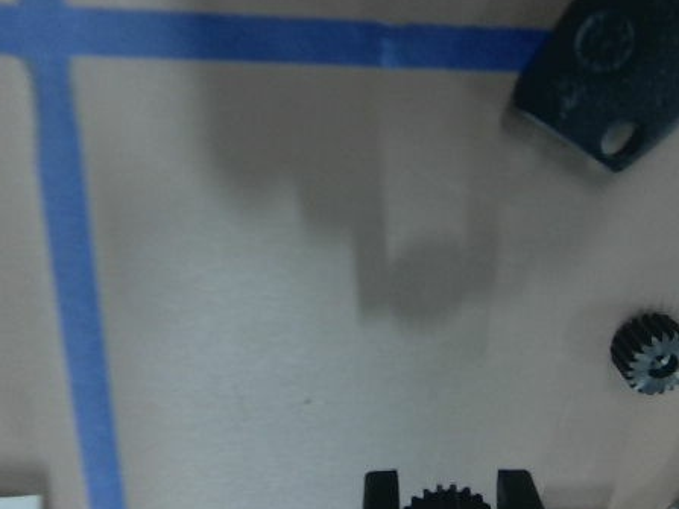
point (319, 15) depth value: 15.1 cm
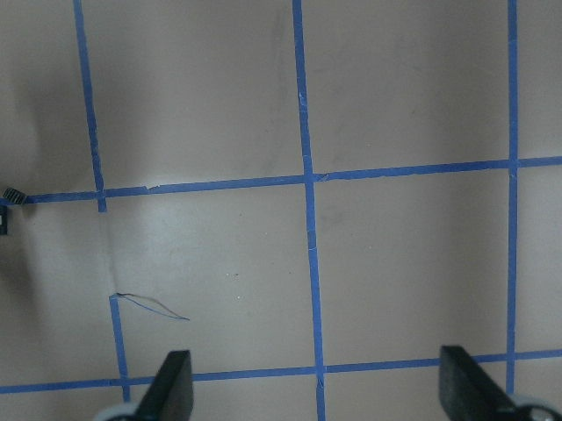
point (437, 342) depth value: 50.7 cm
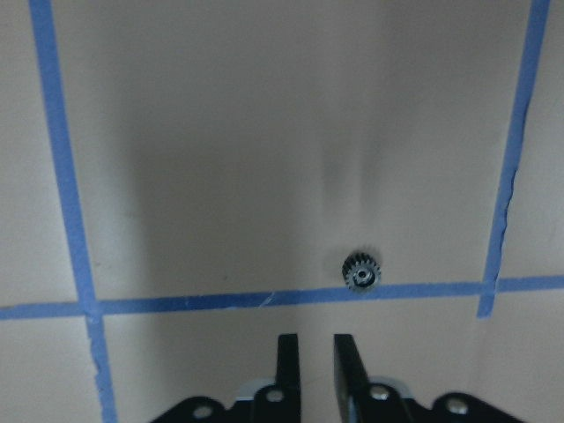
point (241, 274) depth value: 24.2 cm
